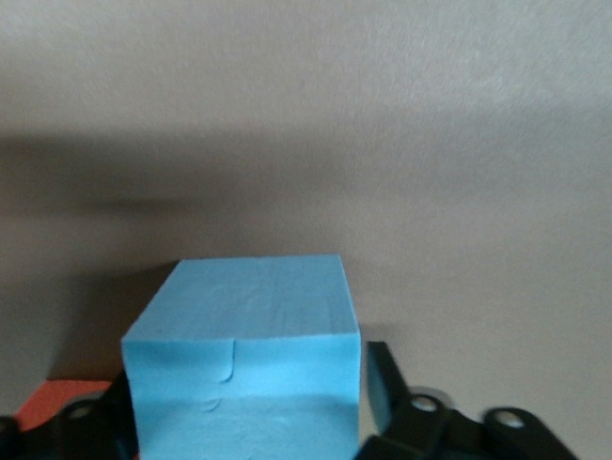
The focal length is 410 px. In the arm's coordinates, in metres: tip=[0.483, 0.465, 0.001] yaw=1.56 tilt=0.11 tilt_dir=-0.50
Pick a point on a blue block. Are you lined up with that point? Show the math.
Blue block: pixel (241, 353)
Going straight down, the gripper lands at: (265, 354)
Error right in the image ≈ 0.001 m
Error up in the image ≈ 0.034 m
Image right, in the arm's axes = (cos(yaw), sin(yaw)) = (cos(1.56), sin(1.56)) = (0.011, 1.000)
Image up, in the arm's axes = (-sin(yaw), cos(yaw)) = (-1.000, 0.011)
Move = error right × image right + error up × image up = 0.001 × (0.011, 1.000) + 0.034 × (-1.000, 0.011) = (-0.034, 0.001) m
Goal = tip + move = (0.483, 0.465) + (-0.034, 0.001) = (0.449, 0.466) m
Distance to move = √((-0.034)² + 0.001²) = 0.034 m
Lined up (within 0.02 m)? 0.034 ≥ 0.02, so no
